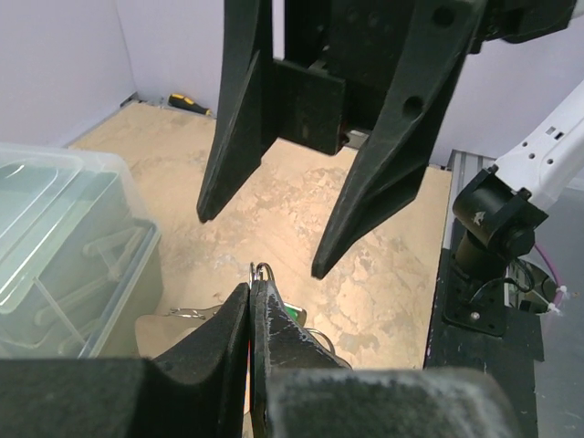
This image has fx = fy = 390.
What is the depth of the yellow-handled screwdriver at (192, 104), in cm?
92.3
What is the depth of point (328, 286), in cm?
52.2
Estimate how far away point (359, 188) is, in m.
0.16
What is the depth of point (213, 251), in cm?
56.6
